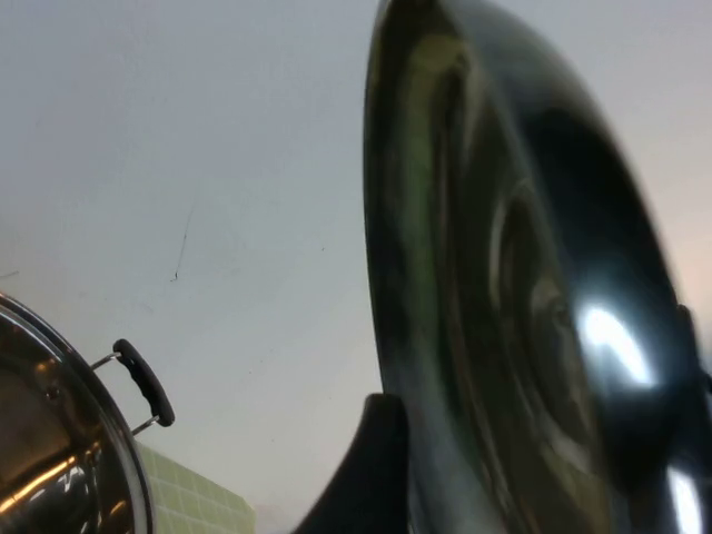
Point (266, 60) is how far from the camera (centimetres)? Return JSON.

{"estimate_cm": 39.7}

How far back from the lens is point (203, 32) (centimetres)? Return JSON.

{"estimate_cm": 38.6}

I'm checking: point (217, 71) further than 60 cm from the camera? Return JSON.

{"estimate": false}

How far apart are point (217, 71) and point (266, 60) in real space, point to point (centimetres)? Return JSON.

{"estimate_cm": 2.9}

